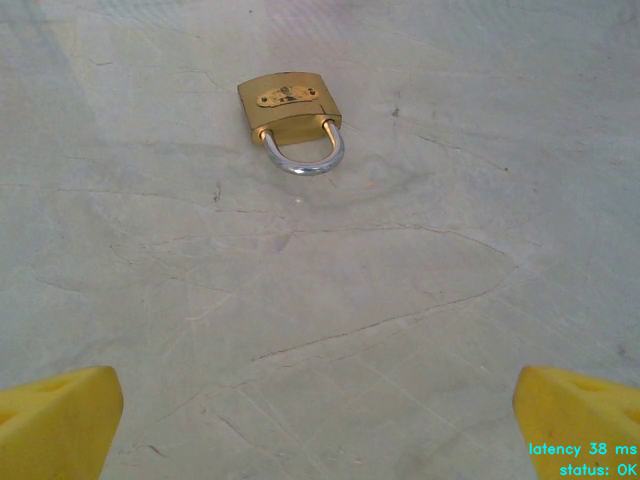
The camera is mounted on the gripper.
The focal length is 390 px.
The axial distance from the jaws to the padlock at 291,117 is 5.4 inches.
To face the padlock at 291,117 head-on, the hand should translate 0.5 inches left and 1.6 inches up.
